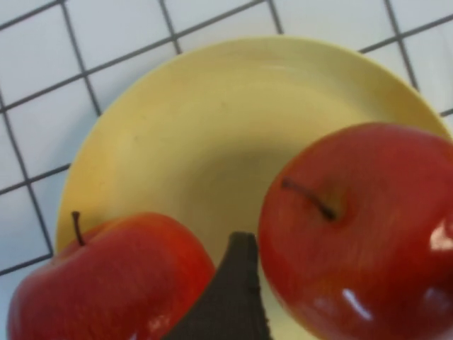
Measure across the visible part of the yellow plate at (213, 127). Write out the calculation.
Real size ≈ 16.7 cm
Edge pixels: (56, 237), (373, 64)
Size in the image = √((373 − 56)² + (237 − 64)²) = 361 px
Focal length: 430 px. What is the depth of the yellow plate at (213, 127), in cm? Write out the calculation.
Distance = focal length × real size ÷ size in the image = 430 × 16.7 ÷ 361 = 19.9 cm
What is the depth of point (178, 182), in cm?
21.8
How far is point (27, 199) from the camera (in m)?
0.23
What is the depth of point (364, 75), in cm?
19.1
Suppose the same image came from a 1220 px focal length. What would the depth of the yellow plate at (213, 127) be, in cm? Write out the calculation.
Distance = focal length × real size ÷ size in the image = 1220 × 16.7 ÷ 361 = 56.4 cm
